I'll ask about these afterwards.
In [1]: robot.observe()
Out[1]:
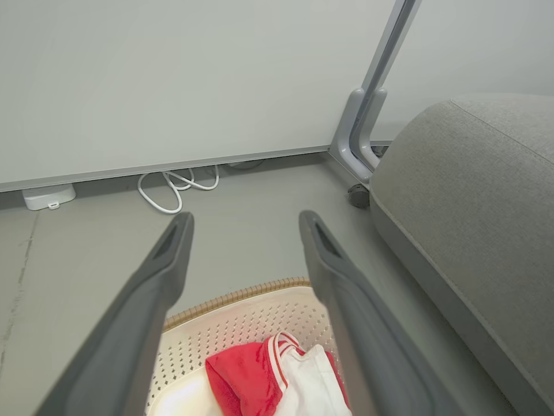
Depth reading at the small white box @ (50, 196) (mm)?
537 mm

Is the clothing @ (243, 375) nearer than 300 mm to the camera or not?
No

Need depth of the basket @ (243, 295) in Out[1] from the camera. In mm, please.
339 mm

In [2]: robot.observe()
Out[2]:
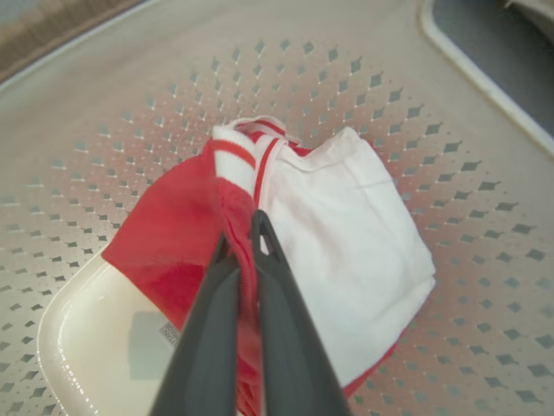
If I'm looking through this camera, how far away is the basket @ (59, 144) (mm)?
116 mm

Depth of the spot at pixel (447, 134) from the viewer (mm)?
137 mm

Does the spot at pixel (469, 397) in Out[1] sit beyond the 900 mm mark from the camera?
No

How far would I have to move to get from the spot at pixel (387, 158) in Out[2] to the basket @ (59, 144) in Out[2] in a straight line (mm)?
171 mm

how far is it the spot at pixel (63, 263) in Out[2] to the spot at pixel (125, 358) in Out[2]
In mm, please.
82 mm

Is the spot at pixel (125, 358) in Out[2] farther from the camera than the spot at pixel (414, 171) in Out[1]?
No

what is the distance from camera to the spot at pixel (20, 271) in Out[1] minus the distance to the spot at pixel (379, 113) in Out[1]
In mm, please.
-336 mm

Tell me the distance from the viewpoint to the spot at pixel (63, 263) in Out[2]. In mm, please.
176 mm

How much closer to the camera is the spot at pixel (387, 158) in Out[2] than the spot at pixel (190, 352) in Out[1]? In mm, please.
187 mm

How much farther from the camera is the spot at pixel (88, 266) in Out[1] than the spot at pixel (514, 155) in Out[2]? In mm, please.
358 mm

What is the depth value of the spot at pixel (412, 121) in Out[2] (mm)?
146 mm

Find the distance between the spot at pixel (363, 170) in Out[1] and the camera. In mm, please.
752 mm

